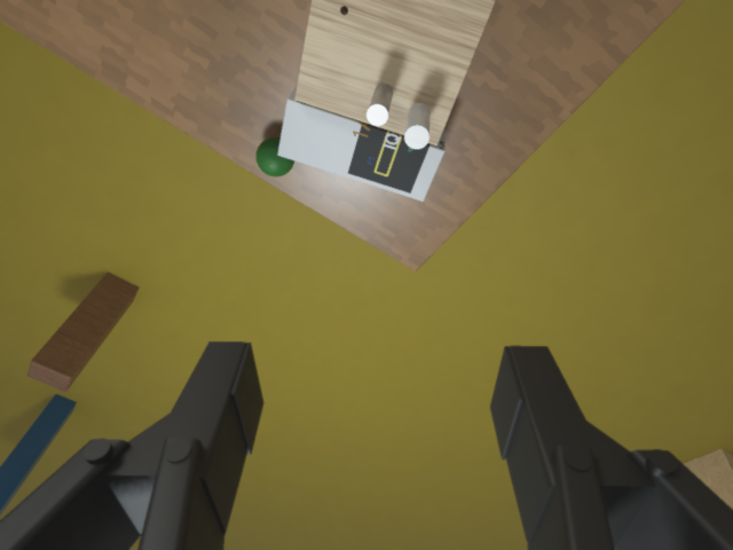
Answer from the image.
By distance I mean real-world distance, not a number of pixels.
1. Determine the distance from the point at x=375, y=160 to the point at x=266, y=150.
about 0.122 meters
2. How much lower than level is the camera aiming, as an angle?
about 50°
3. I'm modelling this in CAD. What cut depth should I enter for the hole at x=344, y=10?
about 0.013 meters
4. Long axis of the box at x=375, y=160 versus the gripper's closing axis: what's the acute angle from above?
about 16°
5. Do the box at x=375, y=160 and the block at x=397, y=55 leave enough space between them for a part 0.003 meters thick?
yes
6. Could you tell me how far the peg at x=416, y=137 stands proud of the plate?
about 0.051 meters
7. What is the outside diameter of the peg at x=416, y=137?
about 0.020 meters
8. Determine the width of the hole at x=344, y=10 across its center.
about 0.007 meters
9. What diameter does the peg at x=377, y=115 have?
about 0.017 meters
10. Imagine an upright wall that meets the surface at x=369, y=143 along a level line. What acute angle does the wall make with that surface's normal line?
about 0°
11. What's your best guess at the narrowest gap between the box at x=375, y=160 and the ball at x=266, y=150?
about 0.006 meters
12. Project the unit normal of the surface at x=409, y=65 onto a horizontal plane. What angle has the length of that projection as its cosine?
about 90°
